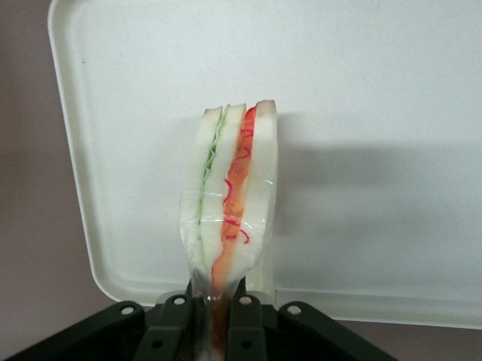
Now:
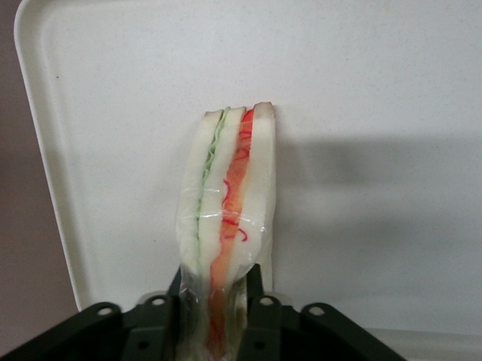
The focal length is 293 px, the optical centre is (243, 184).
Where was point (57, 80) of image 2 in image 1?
[84, 65]
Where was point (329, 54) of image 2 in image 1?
[327, 49]
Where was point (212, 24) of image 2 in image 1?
[225, 19]
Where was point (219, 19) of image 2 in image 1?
[232, 15]
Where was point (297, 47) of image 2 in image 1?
[299, 42]
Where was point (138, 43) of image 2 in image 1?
[159, 33]
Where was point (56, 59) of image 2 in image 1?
[84, 45]
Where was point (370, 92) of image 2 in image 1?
[361, 83]
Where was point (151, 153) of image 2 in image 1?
[166, 133]
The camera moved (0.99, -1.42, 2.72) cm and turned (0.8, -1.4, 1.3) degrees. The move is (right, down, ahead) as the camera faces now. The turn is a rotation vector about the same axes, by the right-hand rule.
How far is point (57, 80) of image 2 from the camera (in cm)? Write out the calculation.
Same point in image 1: (84, 65)
Lens distortion: small
Corrected for the turn = (84, 65) rotated by (-0.8, 1.4, -1.3) degrees = (91, 75)
Shift in x = 91 - 57 = 34 px
Pixels from centre = 91 - 243 = -152 px
Depth = (focal length * move right - pixels from centre * move ahead) / shift = (293 * 0.99 - (-152) * 2.72) / 34 = (290.07 - (-413.44)) / 34 = 703.51 / 34 = 20.7 cm
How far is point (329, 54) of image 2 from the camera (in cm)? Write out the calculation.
Same point in image 1: (327, 49)
Lens distortion: small
Corrected for the turn = (327, 49) rotated by (-0.8, 1.4, -1.3) degrees = (331, 51)
Shift in y = 51 - 54 = -3 px, too small to triangulate
Depth by eye ~ 17.7 cm
